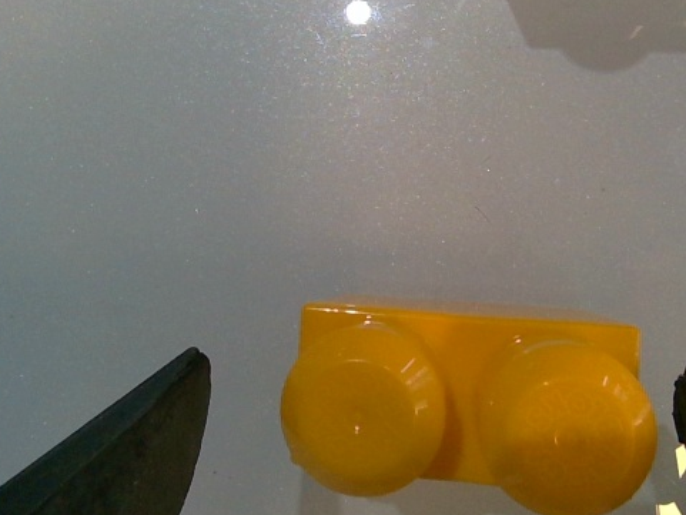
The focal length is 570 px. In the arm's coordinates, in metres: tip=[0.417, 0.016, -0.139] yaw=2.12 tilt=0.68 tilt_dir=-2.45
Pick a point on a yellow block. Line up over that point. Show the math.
Yellow block: at (467, 420)
Going straight down, the gripper lands at: (437, 373)
Error right in the picture ~ 0.005 m
Error up in the picture ~ -0.008 m
Picture right, in the arm's axes = (cos(yaw), sin(yaw)) = (cos(2.12), sin(2.12)) = (-0.522, 0.853)
Picture up, in the arm's axes = (-sin(yaw), cos(yaw)) = (-0.853, -0.522)
Move = error right * picture right + error up * picture up = 0.005 * (-0.522, 0.853) + (-0.008) * (-0.853, -0.522) = (0.004, 0.008) m
Goal = tip + move = (0.417, 0.016) + (0.004, 0.008) = (0.421, 0.024) m
Length of the move = sqrt(0.004**2 + 0.008**2) = 0.009 m
Lined up already (within 0.02 m)? 0.009 < 0.02, so yes
